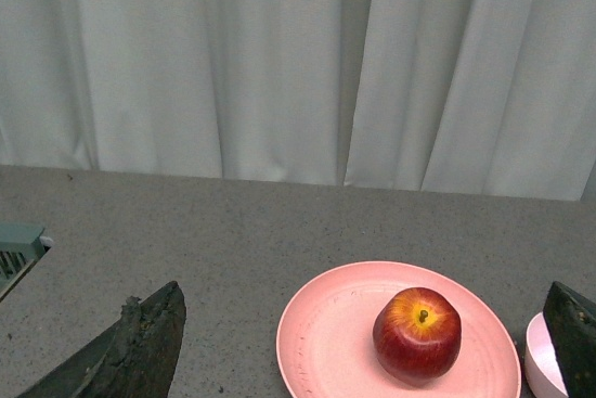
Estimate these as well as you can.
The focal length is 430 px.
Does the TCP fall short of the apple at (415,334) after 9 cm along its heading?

Yes.

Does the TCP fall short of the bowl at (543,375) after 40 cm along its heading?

No.

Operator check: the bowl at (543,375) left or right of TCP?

From the hand's current position, the bowl at (543,375) is to the right.

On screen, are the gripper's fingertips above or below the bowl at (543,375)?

The gripper's fingertips appear above the bowl at (543,375) in the frame.

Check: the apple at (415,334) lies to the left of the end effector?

No.

